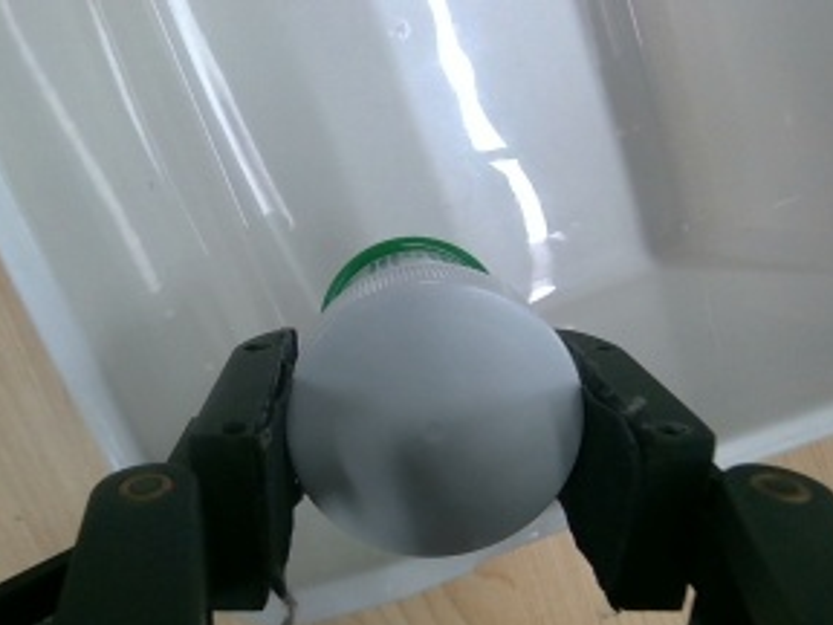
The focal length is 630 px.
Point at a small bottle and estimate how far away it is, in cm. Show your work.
Pixel: (435, 406)
Edge pixels: (367, 538), (500, 285)
Span in the image = √((500 − 367)² + (538 − 285)²) = 286 px
True span ≈ 4.0 cm
Depth = focal length × true span ÷ span in the image = 630 × 4.0 ÷ 286 = 8.8 cm
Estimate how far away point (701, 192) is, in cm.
22.0
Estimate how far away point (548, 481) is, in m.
0.09
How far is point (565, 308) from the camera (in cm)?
22.8
